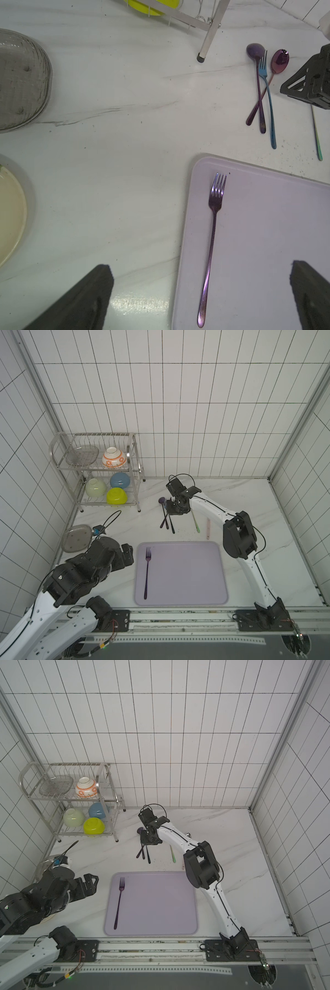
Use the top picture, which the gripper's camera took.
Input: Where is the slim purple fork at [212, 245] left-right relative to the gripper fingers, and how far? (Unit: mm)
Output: 36 mm right
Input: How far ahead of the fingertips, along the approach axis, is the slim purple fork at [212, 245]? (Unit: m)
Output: 0.148 m
